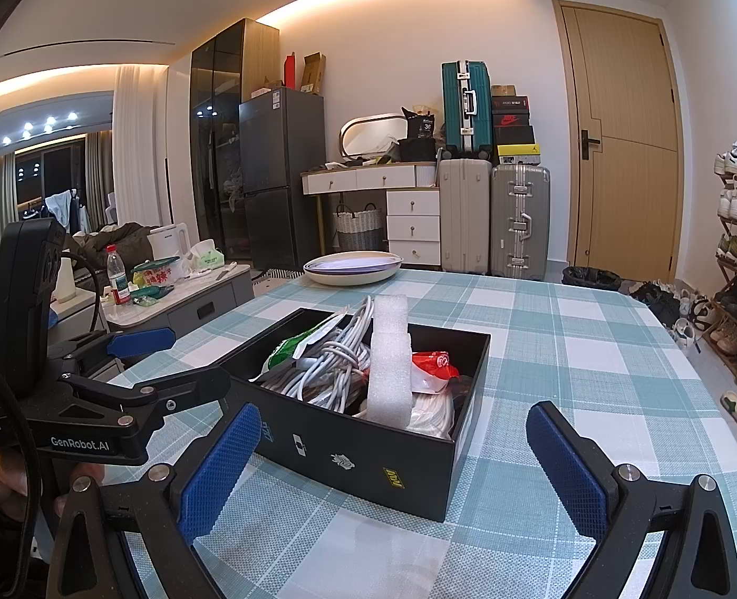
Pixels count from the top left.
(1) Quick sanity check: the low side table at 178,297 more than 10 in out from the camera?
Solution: Yes
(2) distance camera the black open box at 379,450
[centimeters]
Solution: 15.6 cm
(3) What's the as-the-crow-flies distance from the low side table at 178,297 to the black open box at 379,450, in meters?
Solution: 1.019 m
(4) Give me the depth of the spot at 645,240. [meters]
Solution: 1.673 m
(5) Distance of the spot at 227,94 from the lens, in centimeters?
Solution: 227.7 cm
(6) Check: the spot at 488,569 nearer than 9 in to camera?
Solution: Yes
